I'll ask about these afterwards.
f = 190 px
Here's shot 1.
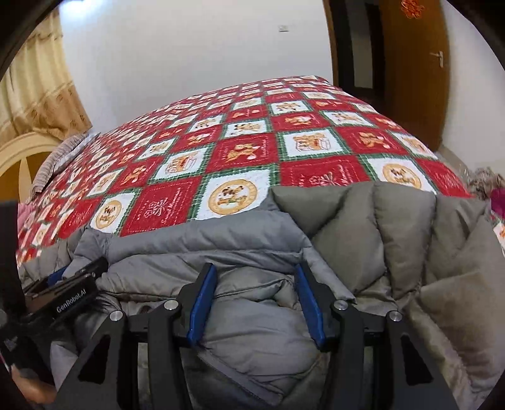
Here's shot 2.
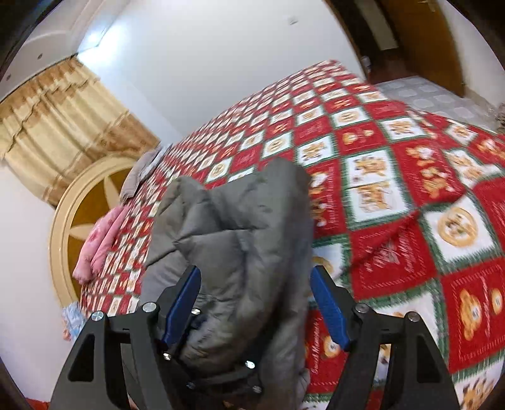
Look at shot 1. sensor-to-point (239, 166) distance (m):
0.227
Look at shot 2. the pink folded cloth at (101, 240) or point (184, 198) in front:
point (184, 198)
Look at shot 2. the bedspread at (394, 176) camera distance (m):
0.227
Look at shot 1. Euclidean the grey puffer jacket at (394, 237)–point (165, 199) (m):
0.222
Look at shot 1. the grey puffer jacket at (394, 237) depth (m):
0.097
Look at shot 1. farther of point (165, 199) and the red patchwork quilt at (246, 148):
red patchwork quilt at (246, 148)
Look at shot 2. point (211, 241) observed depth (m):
0.180
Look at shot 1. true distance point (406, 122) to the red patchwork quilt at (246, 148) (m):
2.285
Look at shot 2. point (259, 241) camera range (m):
0.171
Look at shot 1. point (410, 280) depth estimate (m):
0.082
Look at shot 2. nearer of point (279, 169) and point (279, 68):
point (279, 169)
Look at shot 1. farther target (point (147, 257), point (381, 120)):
point (381, 120)
